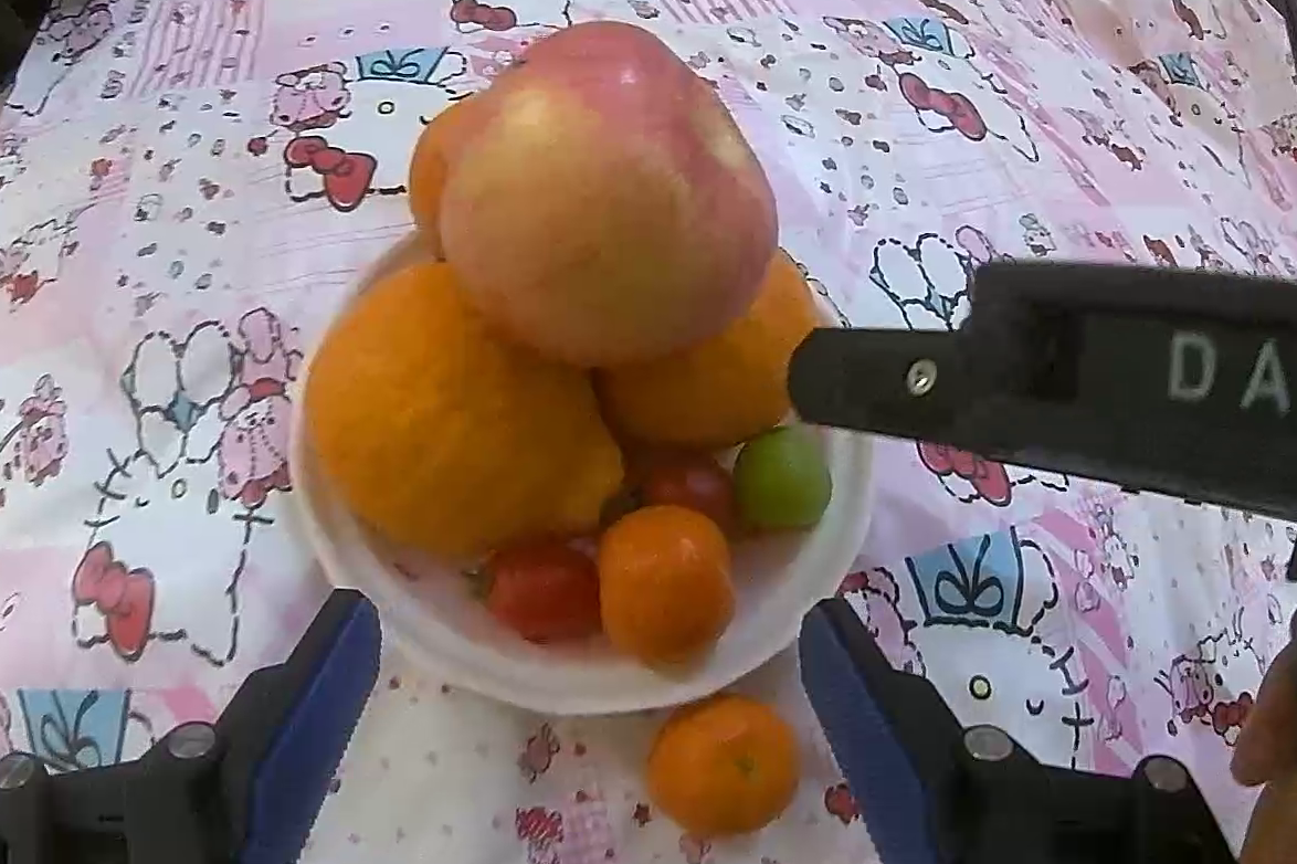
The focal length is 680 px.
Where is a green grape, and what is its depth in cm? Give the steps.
Location: (782, 483)
Edges: (774, 430), (788, 527)
Size in pixels = √((788 - 774)² + (527 - 430)²) = 98 px
Physical size ≈ 3.1 cm
Depth = focal length · physical size / size in pixels = 680 · 3.1 / 98 = 21.5 cm
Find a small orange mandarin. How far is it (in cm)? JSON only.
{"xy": [721, 772], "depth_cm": 16.9}
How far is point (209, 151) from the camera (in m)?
0.284
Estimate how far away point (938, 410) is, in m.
0.092
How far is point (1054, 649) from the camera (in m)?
0.206
